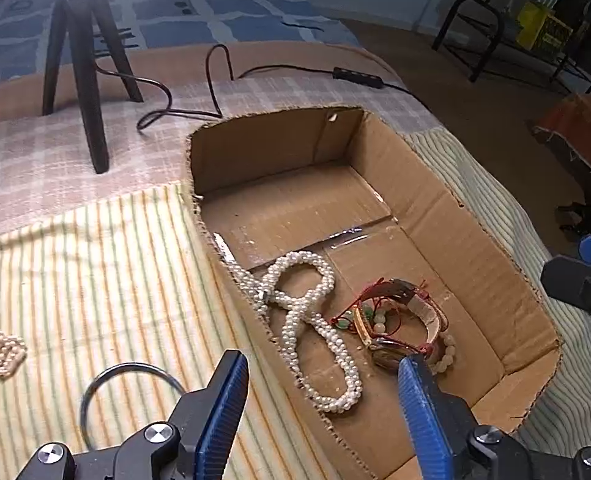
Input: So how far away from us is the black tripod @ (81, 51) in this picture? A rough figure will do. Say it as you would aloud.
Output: twenty-four centimetres
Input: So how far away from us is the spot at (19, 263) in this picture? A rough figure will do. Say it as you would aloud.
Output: twenty-two centimetres
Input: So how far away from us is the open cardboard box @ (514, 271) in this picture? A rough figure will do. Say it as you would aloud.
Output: twenty-four centimetres
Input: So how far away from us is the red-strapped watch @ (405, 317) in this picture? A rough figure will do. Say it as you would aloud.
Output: twenty-six centimetres
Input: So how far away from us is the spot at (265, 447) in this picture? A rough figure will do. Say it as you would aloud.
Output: nineteen centimetres
